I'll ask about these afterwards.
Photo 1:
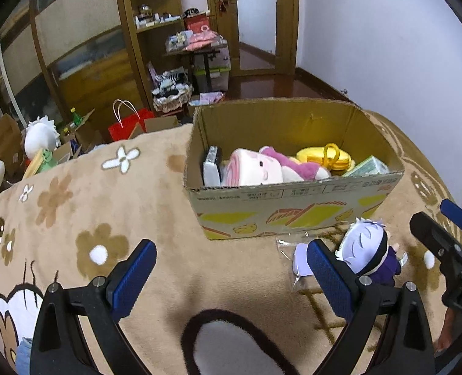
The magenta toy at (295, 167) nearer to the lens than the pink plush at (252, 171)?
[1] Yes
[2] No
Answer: [2]
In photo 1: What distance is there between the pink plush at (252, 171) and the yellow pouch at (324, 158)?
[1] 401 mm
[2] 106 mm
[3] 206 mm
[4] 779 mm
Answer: [2]
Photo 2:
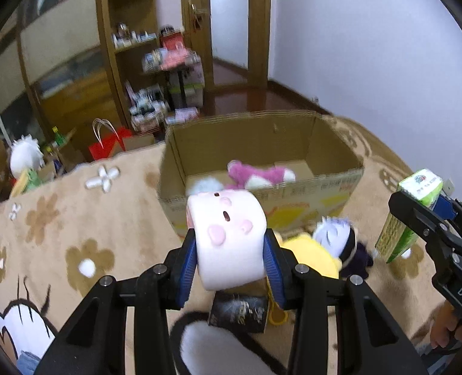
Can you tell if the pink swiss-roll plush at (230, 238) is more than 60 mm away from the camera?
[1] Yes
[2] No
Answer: [1]
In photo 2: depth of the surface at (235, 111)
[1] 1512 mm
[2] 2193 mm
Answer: [1]
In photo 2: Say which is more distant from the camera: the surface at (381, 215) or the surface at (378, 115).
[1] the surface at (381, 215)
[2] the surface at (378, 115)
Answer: [2]
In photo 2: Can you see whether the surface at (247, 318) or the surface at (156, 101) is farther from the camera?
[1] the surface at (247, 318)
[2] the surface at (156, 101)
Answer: [2]
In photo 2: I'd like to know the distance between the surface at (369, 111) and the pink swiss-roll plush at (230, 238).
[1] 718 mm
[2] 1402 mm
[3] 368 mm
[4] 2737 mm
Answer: [2]
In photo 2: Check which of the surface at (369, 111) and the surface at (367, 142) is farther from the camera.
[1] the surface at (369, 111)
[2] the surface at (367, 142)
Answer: [1]
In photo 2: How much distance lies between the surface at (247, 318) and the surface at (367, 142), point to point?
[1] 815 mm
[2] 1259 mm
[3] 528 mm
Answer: [3]
